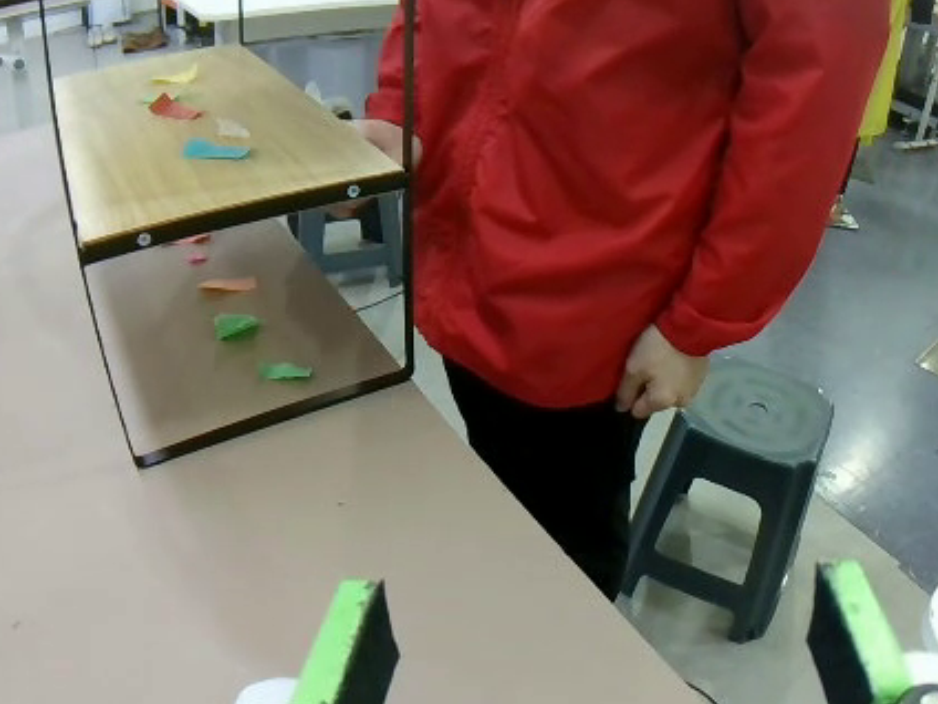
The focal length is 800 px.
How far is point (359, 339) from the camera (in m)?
0.61
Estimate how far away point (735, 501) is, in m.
1.65
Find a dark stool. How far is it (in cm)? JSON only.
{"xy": [753, 435], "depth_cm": 127.7}
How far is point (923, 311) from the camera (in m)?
2.56
